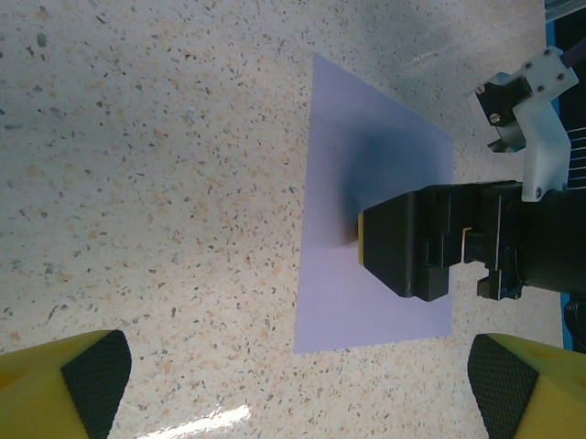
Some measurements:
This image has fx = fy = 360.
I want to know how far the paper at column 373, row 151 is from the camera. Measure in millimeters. 274 mm
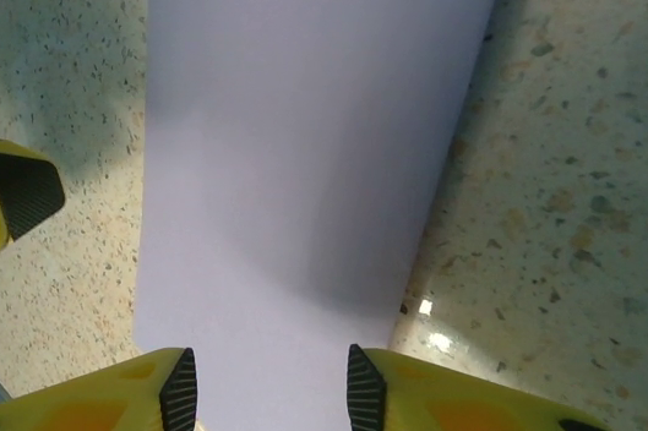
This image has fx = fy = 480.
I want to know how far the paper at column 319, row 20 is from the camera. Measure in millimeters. 107 mm
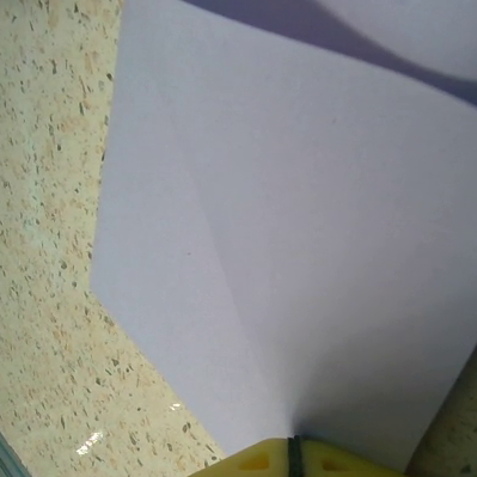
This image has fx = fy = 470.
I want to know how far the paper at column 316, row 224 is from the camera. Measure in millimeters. 76 mm
